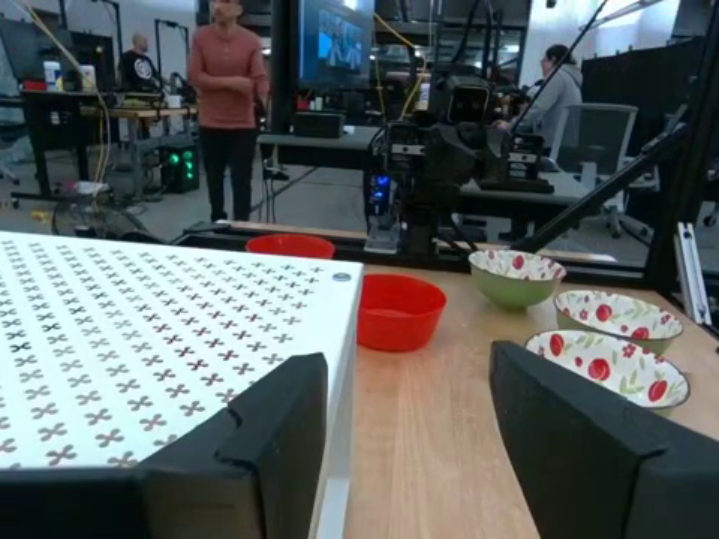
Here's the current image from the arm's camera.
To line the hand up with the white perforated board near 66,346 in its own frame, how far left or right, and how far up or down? left 11.7 cm, down 2.9 cm
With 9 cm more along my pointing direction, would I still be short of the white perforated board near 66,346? no
